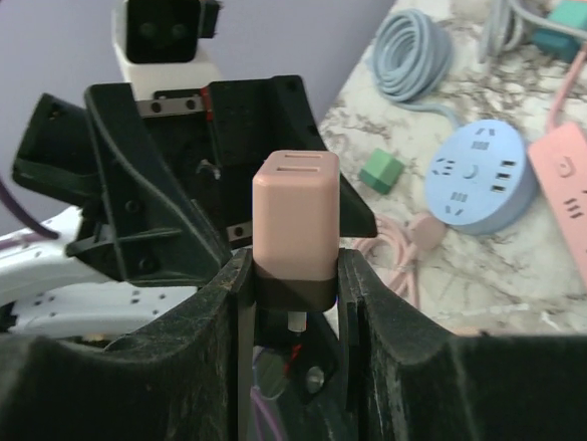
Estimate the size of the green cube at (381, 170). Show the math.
Actual span ≈ 4.5 cm
Edge pixels: (370, 187), (391, 155)
Span in pixels = √((391 − 370)² + (187 − 155)²) = 38 px
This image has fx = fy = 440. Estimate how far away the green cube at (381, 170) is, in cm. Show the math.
Distance = focal length × actual span / span in pixels = 440 × 4.5 / 38 = 52.1 cm
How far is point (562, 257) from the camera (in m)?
0.344
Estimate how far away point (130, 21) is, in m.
0.229
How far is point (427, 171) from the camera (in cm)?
45.3
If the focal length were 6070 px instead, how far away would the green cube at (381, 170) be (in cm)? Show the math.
Distance = focal length × actual span / span in pixels = 6070 × 4.5 / 38 = 718.8 cm
